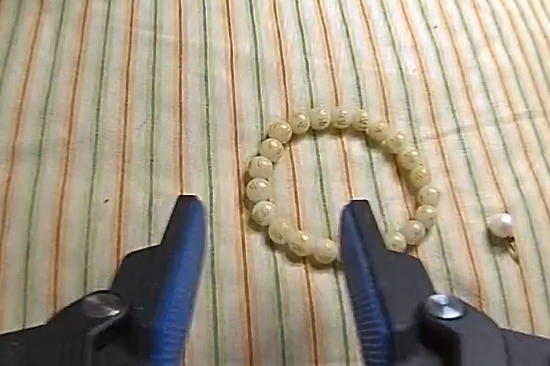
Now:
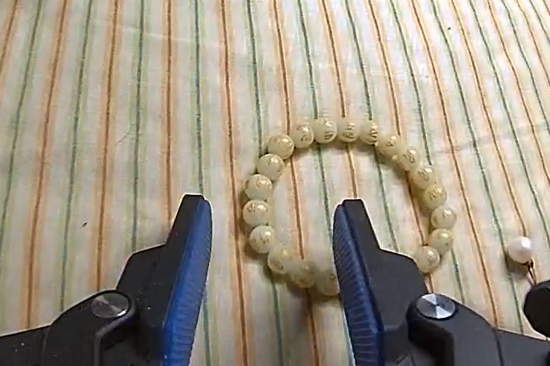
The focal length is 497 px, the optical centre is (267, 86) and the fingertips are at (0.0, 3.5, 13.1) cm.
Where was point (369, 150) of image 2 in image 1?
[360, 135]
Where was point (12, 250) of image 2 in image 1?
[41, 225]
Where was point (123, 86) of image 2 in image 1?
[139, 80]
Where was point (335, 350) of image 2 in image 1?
[329, 312]
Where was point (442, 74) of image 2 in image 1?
[429, 68]
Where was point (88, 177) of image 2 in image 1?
[109, 160]
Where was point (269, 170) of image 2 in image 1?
[270, 153]
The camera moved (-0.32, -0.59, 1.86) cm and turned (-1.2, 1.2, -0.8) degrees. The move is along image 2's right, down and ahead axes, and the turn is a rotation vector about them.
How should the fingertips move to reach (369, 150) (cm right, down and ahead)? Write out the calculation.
Same point in image 1: (360, 135)
Lens distortion: small
Corrected for the turn = (360, 135) rotated by (1.2, -1.2, 0.8) degrees = (348, 126)
Disparity in y = 126 - 150 = -24 px
Pixels from centre = 126 - 86 = 40 px
Depth = (focal length × move down - pixels from centre × move ahead) / disparity = (497 × (-0.59) - 40 × 1.86) / (-24) = (-293.23 - 74.4) / (-24) = -367.63 / (-24) = 15.3 cm
Right of the camera = (x - centre x) × depth / focal length = (369 - 267) × 15.3 / 497 = 3.1 cm
Down from the camera = (y - centre y) × depth / focal length = (150 - 86) × 15.3 / 497 = 2.0 cm
From the fingertips = (right, down, depth) - fingertips = (3.1, 2.0, 15.3) - (0.0, 3.5, 13.1) = (3.1, -1.5, 2.2) cm
If I closed now, would that point be between the fingertips? no
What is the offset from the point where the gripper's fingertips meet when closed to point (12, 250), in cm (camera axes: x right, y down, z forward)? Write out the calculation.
Same point in image 1: (41, 225)
Lens distortion: too large to triangulate
Depth ≈ 11.4 cm
Right of the camera ≈ -6.8 cm
Down from the camera ≈ 4.3 cm
From the fingertips = (right, down, depth) - fingertips = (-6.8, 4.3, 11.4) - (0.0, 3.5, 13.1) = (-6.8, 0.8, -1.7) cm
If I closed now, would that point be between the fingertips? no
